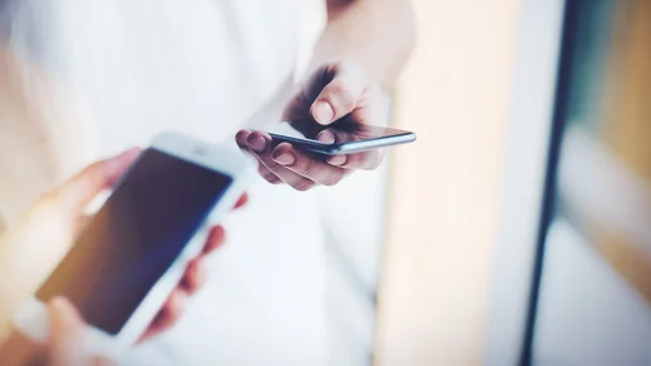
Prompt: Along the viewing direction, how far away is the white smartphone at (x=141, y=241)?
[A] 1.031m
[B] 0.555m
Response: B

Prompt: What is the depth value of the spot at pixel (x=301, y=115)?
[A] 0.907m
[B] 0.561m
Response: B

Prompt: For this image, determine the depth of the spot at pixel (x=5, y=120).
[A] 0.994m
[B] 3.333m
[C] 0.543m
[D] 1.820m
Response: C

